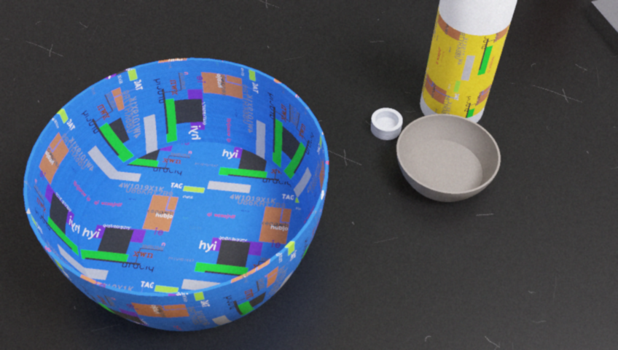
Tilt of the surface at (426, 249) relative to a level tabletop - 0°
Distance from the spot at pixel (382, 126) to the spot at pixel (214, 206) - 18.8 cm
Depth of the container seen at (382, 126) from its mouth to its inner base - 1.0 cm
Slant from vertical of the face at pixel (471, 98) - 0°
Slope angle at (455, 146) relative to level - 1°
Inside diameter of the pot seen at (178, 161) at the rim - 22.8 cm
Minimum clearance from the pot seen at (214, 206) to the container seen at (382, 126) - 9.6 cm
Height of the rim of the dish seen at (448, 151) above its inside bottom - 2.5 cm
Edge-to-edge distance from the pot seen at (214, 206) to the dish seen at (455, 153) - 8.3 cm
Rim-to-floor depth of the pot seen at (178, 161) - 9.1 cm
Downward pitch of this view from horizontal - 52°
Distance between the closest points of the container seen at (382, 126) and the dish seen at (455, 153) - 1.5 cm
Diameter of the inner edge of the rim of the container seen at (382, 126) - 2.3 cm
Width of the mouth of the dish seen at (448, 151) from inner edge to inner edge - 9.1 cm
